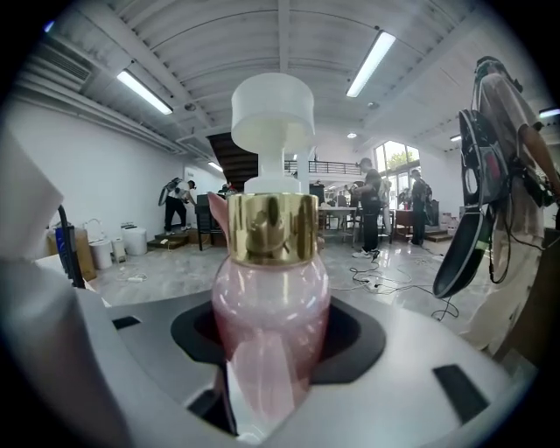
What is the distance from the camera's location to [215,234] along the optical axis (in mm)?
2812

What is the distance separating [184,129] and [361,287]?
4.514m

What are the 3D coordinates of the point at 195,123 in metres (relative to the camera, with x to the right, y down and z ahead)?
(-2.054, -2.385, 2.446)

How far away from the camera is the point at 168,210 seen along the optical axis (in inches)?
108.49

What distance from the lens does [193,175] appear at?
4.322 meters

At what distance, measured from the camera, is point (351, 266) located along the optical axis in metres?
1.642

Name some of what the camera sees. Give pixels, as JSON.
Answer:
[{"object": "translucent pink bottle", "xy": [270, 292]}]

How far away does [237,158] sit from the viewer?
3636 mm

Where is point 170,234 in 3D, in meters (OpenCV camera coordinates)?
(-2.756, 0.327, 2.749)

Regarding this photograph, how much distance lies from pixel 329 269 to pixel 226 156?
12.991 ft

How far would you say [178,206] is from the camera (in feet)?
9.418

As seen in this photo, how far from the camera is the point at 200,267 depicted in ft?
5.366

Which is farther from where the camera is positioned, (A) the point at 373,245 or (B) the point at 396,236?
(B) the point at 396,236

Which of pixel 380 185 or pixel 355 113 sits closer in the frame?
pixel 380 185

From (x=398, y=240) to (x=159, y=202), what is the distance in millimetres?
6175

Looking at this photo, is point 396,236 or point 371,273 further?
point 396,236

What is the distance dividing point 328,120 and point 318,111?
0.999 ft

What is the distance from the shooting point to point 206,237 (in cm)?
277.5
